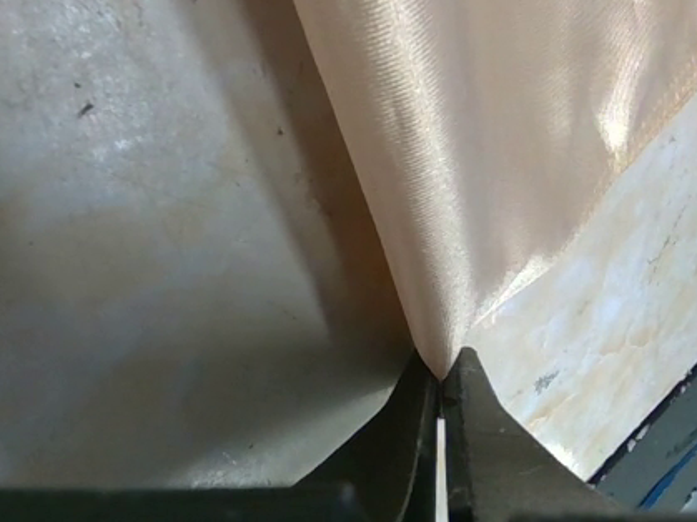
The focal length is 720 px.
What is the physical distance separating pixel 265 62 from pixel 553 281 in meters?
0.108

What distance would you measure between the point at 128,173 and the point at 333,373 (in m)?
0.057

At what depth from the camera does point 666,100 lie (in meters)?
0.178

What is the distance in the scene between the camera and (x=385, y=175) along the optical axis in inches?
4.48

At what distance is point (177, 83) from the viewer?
90 mm

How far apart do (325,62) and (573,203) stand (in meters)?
0.085

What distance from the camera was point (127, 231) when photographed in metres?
0.093

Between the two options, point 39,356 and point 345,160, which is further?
point 345,160

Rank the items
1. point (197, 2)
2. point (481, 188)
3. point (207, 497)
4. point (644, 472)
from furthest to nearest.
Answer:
1. point (644, 472)
2. point (481, 188)
3. point (197, 2)
4. point (207, 497)

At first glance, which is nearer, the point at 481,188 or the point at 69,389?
the point at 69,389

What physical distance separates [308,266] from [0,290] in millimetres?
45

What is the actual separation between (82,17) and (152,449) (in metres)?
0.061

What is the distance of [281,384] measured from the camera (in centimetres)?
12.4

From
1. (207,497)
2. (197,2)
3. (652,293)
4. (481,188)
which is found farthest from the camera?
(652,293)

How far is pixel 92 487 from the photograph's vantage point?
105 millimetres

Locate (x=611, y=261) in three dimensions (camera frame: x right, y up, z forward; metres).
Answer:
(0.076, 0.000, 0.201)

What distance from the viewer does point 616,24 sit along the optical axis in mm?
150

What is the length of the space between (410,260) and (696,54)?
4.46 inches

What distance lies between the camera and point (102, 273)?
0.306 ft

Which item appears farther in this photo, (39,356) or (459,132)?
(459,132)

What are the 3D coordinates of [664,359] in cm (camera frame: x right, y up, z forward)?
(12.8, -4.0, 27.6)

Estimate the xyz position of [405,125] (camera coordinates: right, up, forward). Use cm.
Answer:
(0.9, 2.1, 11.0)

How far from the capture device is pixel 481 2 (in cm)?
12.0
